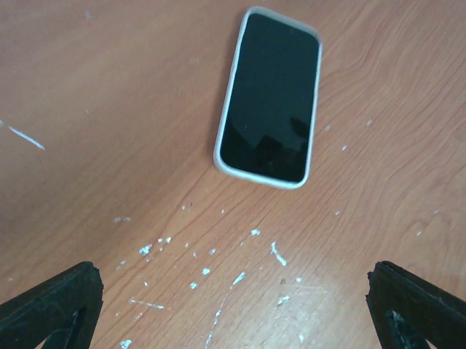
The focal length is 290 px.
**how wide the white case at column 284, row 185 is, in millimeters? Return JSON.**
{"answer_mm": 77}

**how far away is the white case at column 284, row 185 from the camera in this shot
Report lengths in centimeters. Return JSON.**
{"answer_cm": 21.5}

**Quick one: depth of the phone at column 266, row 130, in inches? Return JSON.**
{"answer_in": 8.7}

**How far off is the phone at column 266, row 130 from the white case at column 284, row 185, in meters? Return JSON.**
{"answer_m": 0.045}

